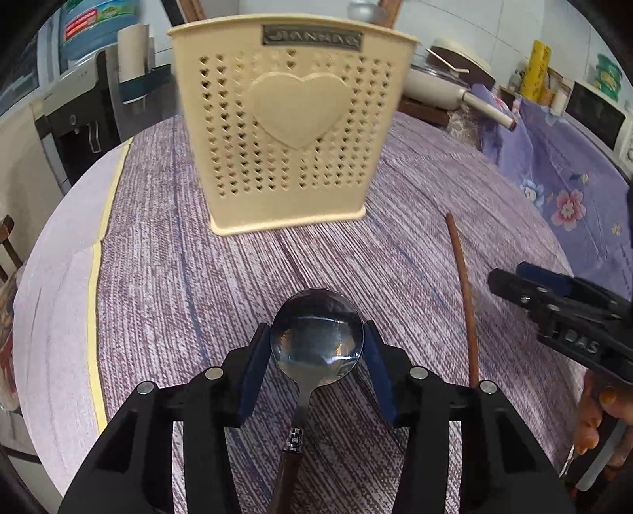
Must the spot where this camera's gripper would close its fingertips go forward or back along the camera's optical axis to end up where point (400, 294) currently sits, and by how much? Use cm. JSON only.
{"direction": "forward", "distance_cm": 3.3}

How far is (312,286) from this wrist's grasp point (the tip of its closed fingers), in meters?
0.036

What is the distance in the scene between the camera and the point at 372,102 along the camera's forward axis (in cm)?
12.1

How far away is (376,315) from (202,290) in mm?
116

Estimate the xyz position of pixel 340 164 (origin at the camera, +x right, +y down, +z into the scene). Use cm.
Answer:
(1.6, -7.0, 15.9)

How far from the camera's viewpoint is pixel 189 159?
0.827ft

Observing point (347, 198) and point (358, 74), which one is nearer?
point (358, 74)

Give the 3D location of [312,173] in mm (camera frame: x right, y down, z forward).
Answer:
(-3, -63, 159)

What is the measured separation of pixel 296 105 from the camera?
4.48 inches

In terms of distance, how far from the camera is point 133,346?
0.118 m

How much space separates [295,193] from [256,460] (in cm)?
17.2

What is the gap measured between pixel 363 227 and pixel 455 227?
0.347 ft

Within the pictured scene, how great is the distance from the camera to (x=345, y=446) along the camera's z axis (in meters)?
0.101

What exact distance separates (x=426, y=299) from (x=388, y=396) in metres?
0.108

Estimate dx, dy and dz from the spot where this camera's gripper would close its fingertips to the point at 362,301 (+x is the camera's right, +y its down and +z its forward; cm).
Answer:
(3.0, -1.1, 2.6)

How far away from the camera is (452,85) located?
0.472 metres

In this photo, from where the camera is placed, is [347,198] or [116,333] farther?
[347,198]

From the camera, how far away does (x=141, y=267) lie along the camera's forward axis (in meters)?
0.154

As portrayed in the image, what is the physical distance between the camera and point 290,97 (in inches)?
4.28

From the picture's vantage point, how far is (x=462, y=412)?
0.060 m

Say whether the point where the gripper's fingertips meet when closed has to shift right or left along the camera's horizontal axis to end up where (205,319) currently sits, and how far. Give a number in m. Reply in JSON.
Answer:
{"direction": "left", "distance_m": 0.070}

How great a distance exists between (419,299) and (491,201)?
22.6cm

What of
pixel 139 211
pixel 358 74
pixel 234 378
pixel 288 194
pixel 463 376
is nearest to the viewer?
pixel 234 378

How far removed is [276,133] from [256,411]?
0.515 feet

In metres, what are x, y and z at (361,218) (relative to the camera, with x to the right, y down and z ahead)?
(0.038, -0.041, 0.207)

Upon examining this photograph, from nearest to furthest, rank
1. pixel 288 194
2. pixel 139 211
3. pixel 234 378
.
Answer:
pixel 234 378 < pixel 288 194 < pixel 139 211

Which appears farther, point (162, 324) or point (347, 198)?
point (347, 198)
